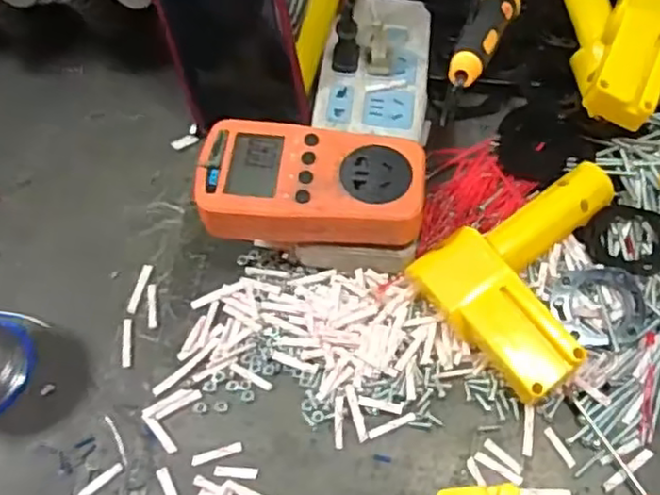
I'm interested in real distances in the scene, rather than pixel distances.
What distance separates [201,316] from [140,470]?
96 mm

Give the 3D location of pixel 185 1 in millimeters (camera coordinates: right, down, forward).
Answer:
(-89, -157, 452)

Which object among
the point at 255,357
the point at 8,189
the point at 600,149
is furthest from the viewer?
the point at 8,189

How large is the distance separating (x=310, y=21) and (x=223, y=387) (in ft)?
0.855

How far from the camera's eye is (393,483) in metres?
0.367

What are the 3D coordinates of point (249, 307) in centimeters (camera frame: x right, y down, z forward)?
(-4.8, 3.8, 42.6)

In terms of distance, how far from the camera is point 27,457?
1.317ft

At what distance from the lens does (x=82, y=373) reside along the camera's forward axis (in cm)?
42.5

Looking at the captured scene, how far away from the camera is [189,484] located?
380 mm

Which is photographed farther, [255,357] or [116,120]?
[116,120]

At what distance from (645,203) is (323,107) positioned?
0.759 feet

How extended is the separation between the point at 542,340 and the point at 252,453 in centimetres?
17.9

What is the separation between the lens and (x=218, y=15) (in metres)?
0.463

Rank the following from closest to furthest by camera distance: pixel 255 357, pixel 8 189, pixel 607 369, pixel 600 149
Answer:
pixel 607 369
pixel 255 357
pixel 600 149
pixel 8 189

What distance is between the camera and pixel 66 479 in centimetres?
39.2

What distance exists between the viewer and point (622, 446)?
14.14 inches

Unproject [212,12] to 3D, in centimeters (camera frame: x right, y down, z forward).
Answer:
(-7.4, -15.4, 46.1)

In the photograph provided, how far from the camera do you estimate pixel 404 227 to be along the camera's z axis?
37.6cm

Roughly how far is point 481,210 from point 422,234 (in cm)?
4.3

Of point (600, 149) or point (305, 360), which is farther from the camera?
point (600, 149)

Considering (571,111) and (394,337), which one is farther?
(571,111)

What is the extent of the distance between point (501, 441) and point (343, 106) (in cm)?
24.7

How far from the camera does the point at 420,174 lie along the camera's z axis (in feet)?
1.267
